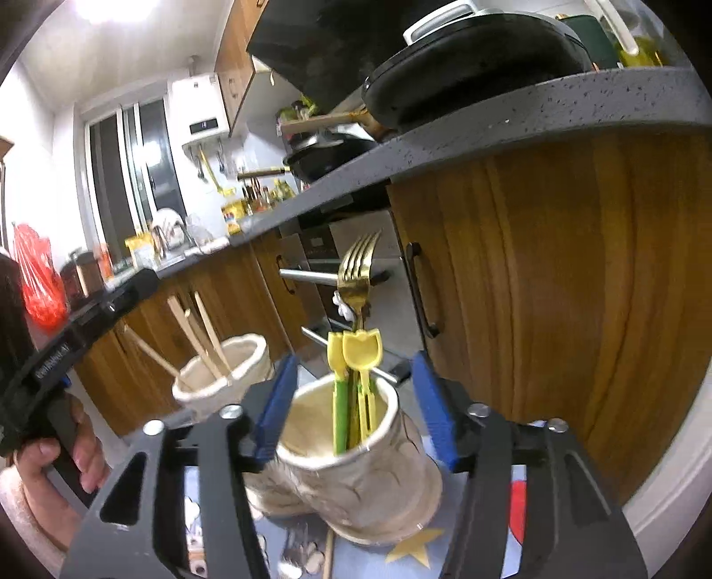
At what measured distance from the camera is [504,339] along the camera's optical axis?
1.002ft

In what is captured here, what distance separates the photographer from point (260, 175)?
2.959ft

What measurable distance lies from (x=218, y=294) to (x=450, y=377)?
3.751ft

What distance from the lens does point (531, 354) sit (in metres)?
0.275

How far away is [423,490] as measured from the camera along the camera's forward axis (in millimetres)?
156

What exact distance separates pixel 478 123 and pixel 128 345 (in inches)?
58.88

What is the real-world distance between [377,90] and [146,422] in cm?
165.8

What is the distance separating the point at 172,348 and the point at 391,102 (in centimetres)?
135.4

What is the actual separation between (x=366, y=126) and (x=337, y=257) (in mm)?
347

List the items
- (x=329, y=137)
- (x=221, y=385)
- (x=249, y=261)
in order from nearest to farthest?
1. (x=221, y=385)
2. (x=329, y=137)
3. (x=249, y=261)

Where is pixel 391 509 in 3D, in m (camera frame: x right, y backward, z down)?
(0.023, -0.125, 0.131)

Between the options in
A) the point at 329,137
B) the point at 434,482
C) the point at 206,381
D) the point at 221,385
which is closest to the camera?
the point at 221,385

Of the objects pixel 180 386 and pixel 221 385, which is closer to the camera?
pixel 221 385

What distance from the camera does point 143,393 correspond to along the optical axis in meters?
1.026

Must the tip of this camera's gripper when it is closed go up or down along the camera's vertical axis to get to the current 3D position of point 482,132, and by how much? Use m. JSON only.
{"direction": "up", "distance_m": 0.180}

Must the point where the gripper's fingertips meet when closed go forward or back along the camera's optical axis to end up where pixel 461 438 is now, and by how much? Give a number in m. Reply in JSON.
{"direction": "back", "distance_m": 0.061}

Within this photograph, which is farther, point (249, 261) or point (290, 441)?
point (249, 261)

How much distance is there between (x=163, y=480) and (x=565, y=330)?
0.329 m

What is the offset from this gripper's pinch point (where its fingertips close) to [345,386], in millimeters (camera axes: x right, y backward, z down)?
(-6, -43, 25)

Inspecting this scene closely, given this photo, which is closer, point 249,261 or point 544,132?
point 544,132

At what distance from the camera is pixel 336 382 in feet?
0.572

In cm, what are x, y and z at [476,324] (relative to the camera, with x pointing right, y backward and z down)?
(16.6, -33.9, 4.4)

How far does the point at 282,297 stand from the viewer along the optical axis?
4.355 ft

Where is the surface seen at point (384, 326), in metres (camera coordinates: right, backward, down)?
(0.063, -0.542, 0.068)

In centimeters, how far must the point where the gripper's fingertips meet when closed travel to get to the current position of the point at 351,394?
4.9

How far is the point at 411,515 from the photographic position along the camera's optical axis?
0.464 ft

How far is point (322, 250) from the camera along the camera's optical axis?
2.082 ft
